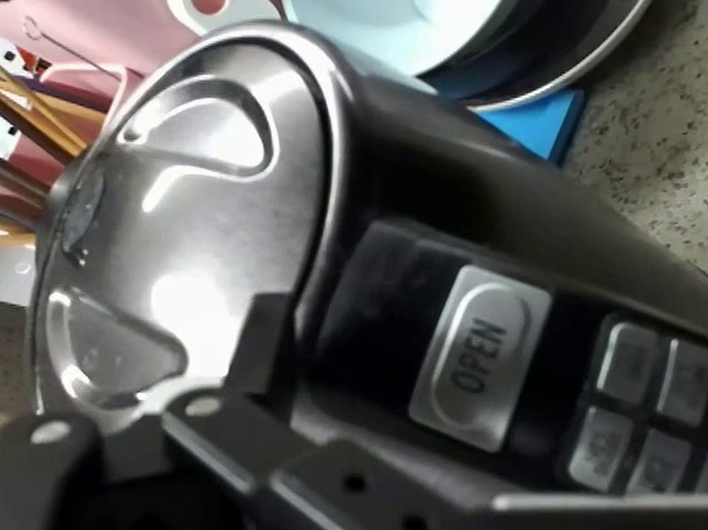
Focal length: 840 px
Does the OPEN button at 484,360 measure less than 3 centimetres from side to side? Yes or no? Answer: yes
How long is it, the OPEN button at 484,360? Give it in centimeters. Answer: It's about 3.0 centimetres long.
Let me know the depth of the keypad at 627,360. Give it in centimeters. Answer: Close to 14.7 centimetres.
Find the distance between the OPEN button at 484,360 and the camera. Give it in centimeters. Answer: Somewhere near 14.9 centimetres.
